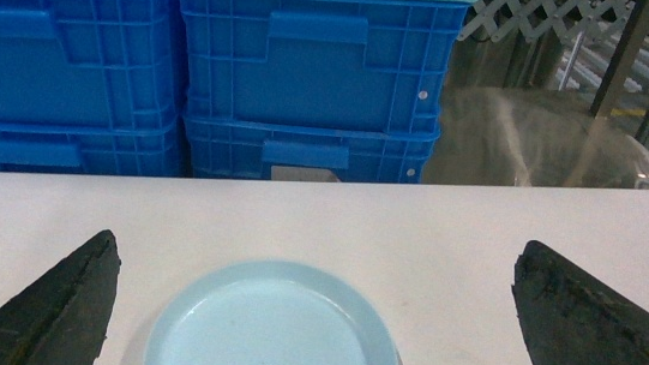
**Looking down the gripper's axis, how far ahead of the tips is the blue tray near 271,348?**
Something like 16.4 centimetres.

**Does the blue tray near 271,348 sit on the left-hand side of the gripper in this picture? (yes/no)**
yes

